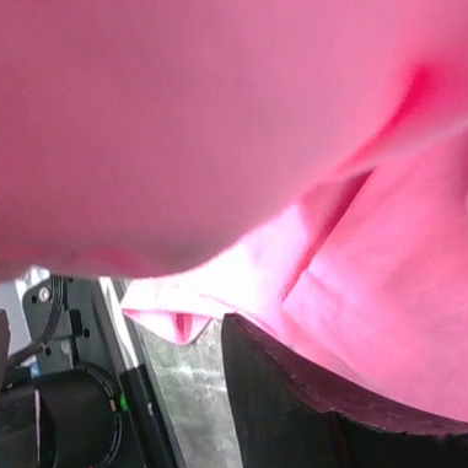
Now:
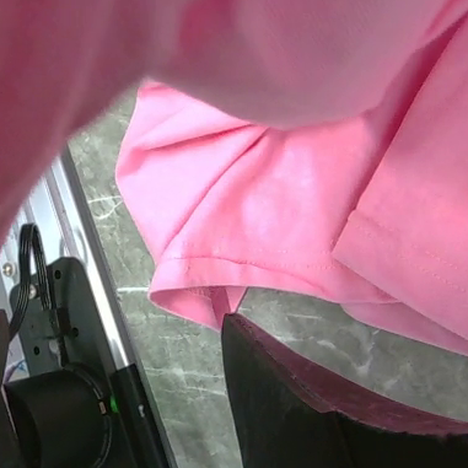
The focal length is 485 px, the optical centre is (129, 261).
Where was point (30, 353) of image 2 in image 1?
[41, 353]
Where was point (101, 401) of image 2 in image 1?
[111, 398]
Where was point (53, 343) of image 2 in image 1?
[65, 343]
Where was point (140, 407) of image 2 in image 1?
[149, 405]
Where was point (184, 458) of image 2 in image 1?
[192, 454]
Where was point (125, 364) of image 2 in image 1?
[135, 364]
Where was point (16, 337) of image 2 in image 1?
[28, 338]
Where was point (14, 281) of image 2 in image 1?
[27, 284]
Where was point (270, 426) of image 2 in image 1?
on the gripper
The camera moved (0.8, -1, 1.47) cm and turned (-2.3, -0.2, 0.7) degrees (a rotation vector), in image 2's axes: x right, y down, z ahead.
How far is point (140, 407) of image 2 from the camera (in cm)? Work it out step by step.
In image 1: (149, 405)
Lens distortion: small
Without the rotation = (149, 405) rotated by (2.3, 0.2, -0.7) degrees = (152, 384)
Shift in y = 384 − 407 = -23 px
Pixels from centre = 384 − 261 = 123 px
Depth = (focal length × move down − pixels from centre × move ahead) / shift = (485 × (-1) − 123 × 1.47) / (-23) = (-485 − 180.81) / (-23) = -665.81 / (-23) = 28.9 cm
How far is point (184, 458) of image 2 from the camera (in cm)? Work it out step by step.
In image 1: (192, 454)
Lens distortion: small
Without the rotation = (192, 454) rotated by (2.3, 0.2, -0.7) degrees = (195, 431)
Shift in y = 431 − 458 = -27 px
Pixels from centre = 431 − 261 = 170 px
Depth = (focal length × move down − pixels from centre × move ahead) / shift = (485 × (-1) − 170 × 1.47) / (-27) = (-485 − 249.9) / (-27) = -734.9 / (-27) = 27.2 cm
